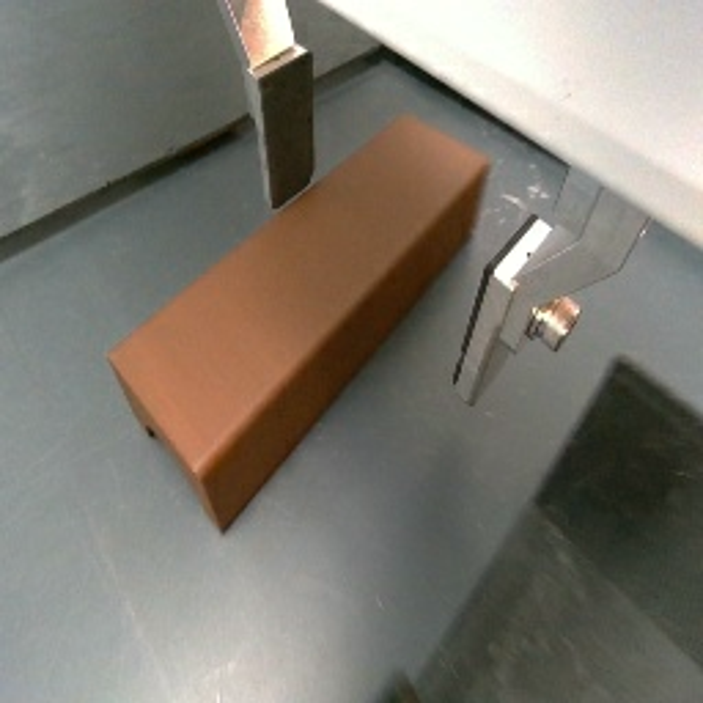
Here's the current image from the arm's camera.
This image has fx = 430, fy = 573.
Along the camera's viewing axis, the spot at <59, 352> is 16.5 cm out.
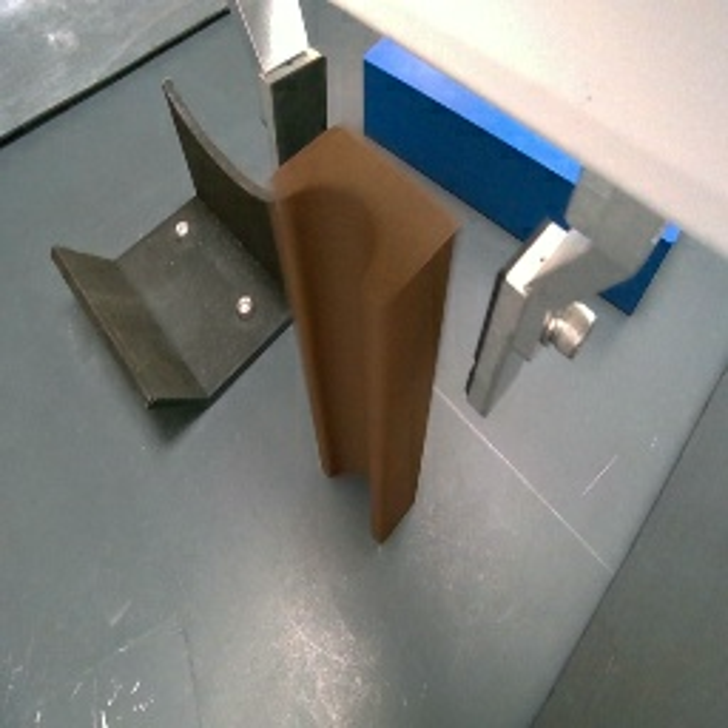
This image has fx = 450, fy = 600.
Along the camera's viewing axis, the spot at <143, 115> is 39.4 cm out.
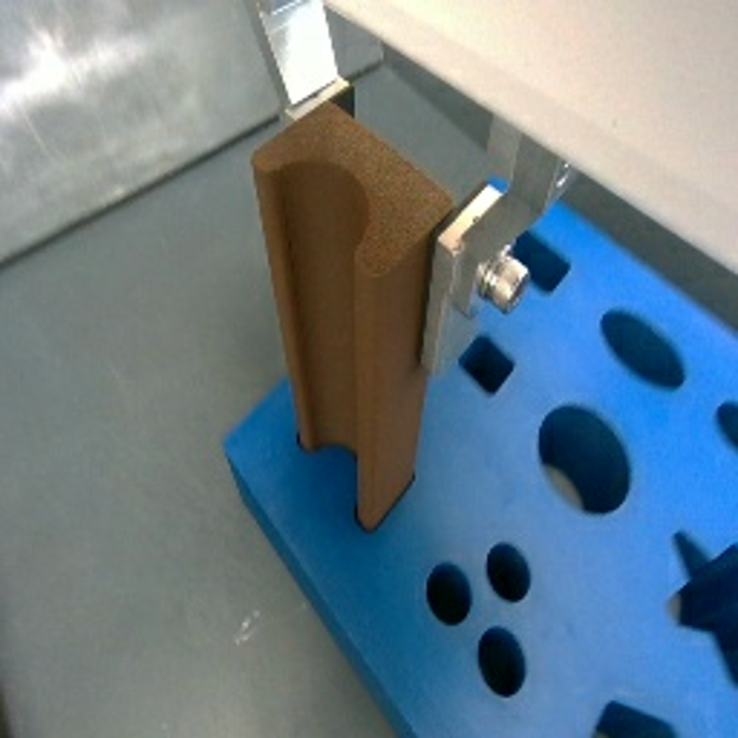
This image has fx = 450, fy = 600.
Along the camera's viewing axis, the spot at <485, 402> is 22.0 cm out.
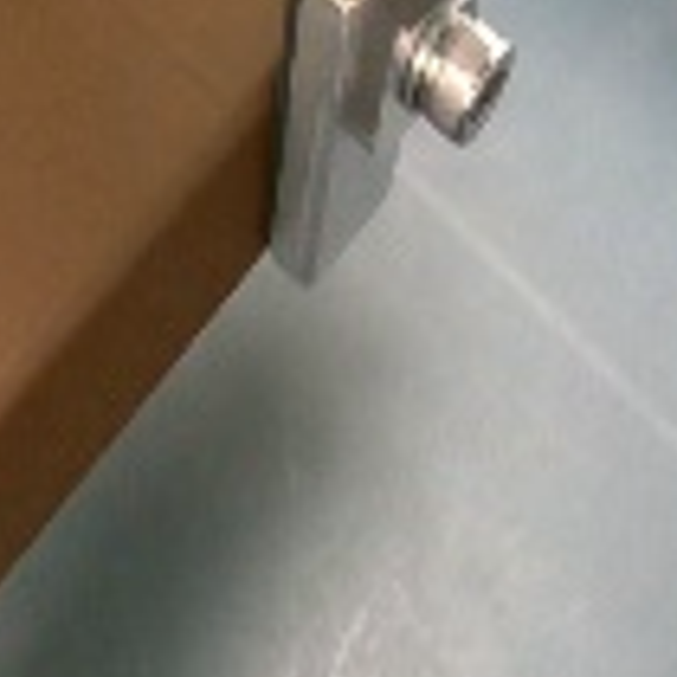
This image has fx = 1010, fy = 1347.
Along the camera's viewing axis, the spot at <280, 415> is 25.4 cm out.
